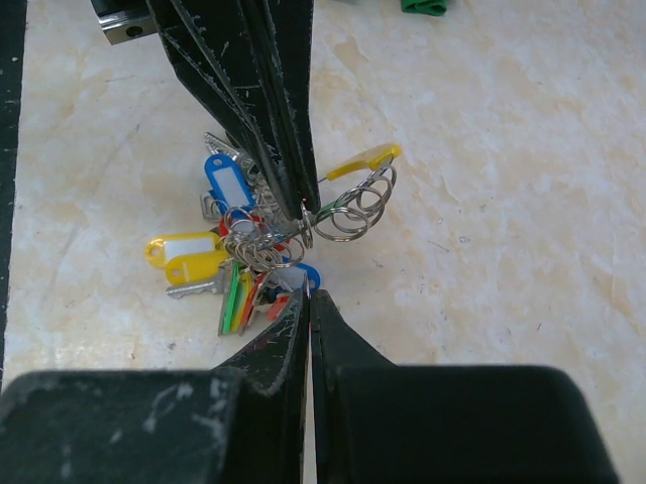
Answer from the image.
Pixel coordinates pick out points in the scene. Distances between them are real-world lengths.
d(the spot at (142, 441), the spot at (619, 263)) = 0.438 meters
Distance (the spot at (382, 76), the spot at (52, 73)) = 0.252 meters
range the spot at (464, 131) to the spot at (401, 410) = 0.366 meters
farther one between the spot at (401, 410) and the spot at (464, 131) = the spot at (464, 131)
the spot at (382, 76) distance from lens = 0.349 meters
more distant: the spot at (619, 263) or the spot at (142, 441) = the spot at (619, 263)
